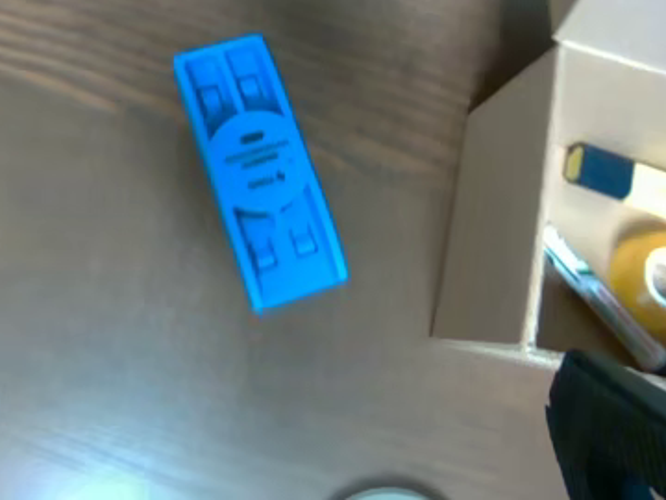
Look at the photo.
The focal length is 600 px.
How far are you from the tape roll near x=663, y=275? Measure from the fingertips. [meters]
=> approx. 0.328 meters
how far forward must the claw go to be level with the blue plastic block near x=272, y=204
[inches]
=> approx. 7.7 inches
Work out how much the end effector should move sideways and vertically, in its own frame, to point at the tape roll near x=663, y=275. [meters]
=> right by 0.223 meters / down by 0.129 meters
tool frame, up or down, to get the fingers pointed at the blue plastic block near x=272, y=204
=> down
